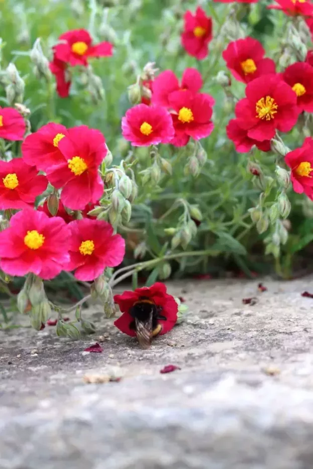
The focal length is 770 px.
**Width across the pink flower at pixel x=93, y=248, please.**
Probably around 0.8 inches.

**Say the depth of the pink flower at pixel x=93, y=248.**
Estimated at 10.0 inches.

**How much jaw opening does the bumblebee at pixel x=145, y=321 require?**
It measures about 0.5 inches.

**Using depth, how far is the bumblebee at pixel x=145, y=321 from the pink flower at pixel x=93, y=248?**
Somewhere around 1.2 inches.

**Length of the red flower at pixel x=80, y=167?**
I'd say 1.1 inches.

